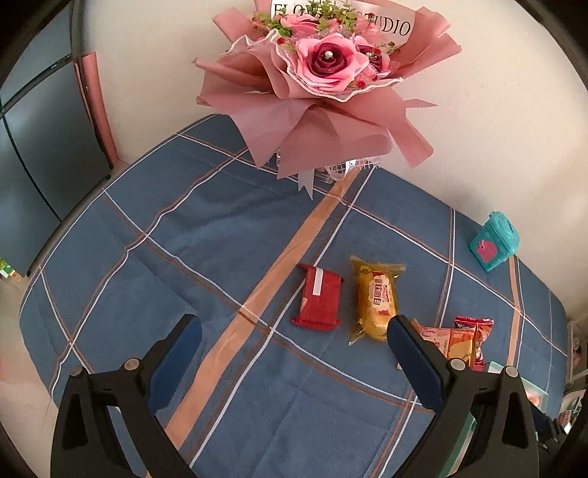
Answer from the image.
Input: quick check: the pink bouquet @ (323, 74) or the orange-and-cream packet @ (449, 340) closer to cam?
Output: The closer one is the pink bouquet.
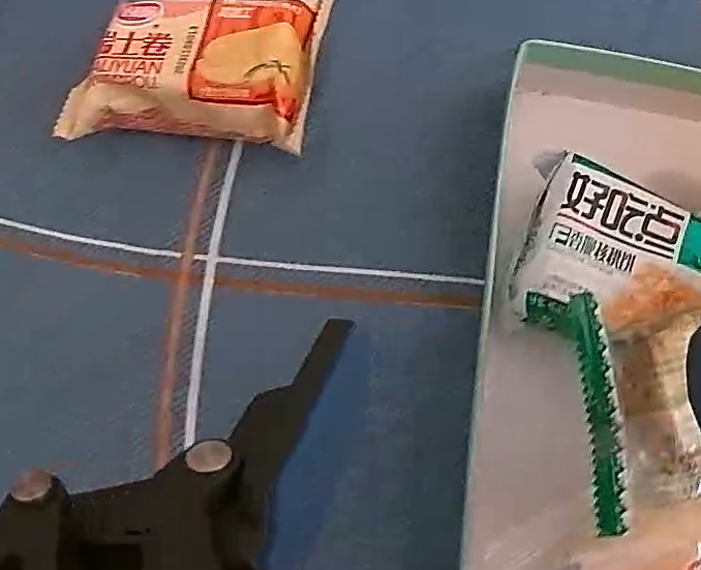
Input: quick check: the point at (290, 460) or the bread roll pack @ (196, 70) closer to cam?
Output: The closer one is the point at (290, 460).
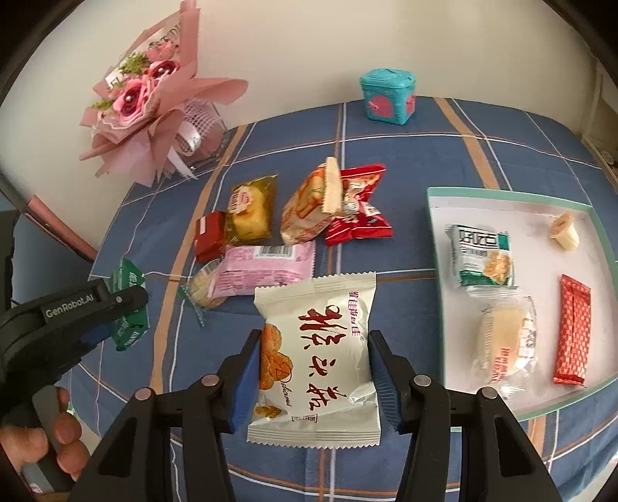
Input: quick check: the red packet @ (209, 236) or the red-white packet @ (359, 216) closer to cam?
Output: The closer one is the red-white packet.
